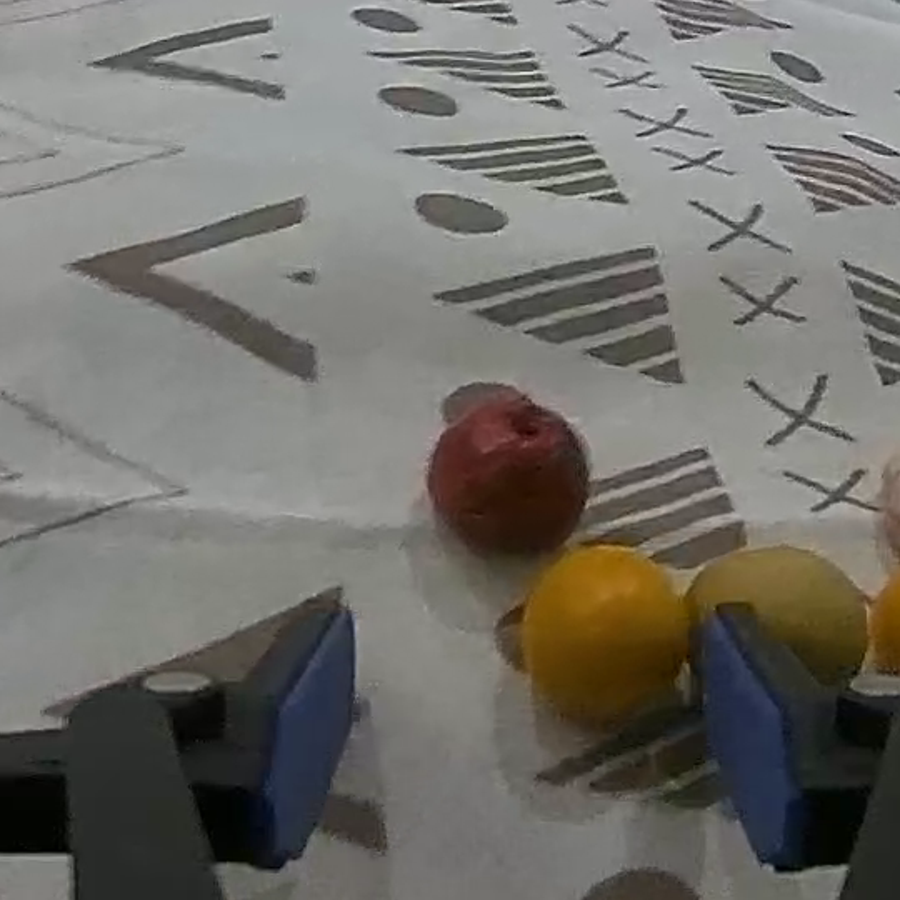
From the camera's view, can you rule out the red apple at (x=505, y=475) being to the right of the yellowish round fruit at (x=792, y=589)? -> yes
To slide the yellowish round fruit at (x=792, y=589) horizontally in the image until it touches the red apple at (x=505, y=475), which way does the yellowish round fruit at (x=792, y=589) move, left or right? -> left
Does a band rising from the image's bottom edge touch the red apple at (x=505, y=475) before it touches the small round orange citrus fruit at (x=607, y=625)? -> no
